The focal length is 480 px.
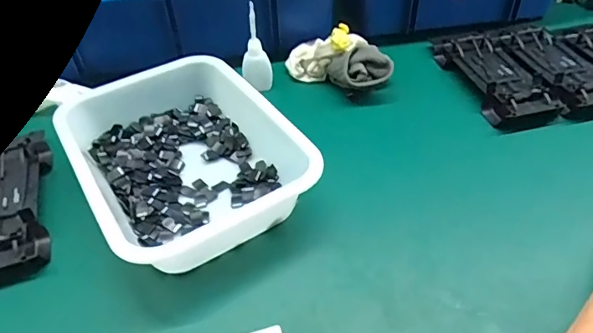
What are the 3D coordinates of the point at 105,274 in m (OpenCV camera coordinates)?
(-0.161, 0.091, 0.407)

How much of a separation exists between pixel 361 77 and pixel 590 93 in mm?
253

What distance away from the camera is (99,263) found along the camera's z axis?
0.414 m

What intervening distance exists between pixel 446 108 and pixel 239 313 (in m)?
0.327

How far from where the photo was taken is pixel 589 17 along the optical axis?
0.689 meters

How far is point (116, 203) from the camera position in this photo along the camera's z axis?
0.448m

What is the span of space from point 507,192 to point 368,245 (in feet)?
0.598

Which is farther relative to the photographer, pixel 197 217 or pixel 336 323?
pixel 197 217

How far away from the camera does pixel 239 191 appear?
469 mm

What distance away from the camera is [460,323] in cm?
36.5

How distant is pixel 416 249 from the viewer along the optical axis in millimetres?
428

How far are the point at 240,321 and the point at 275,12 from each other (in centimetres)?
38.3

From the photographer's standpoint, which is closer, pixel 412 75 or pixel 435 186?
pixel 435 186

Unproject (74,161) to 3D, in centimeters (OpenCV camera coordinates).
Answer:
(-19.6, -0.5, 42.7)

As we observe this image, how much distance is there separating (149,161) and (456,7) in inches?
18.39

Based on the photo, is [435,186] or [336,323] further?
[435,186]

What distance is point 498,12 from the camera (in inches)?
26.61

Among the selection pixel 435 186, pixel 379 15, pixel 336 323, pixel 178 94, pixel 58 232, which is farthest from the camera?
pixel 379 15

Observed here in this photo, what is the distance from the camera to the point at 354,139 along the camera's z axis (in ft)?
1.782

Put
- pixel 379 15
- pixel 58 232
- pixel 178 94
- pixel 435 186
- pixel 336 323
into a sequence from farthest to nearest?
pixel 379 15 → pixel 178 94 → pixel 435 186 → pixel 58 232 → pixel 336 323

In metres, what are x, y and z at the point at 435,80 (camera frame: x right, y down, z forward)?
(0.168, -0.103, 0.581)

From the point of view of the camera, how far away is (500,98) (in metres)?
0.533
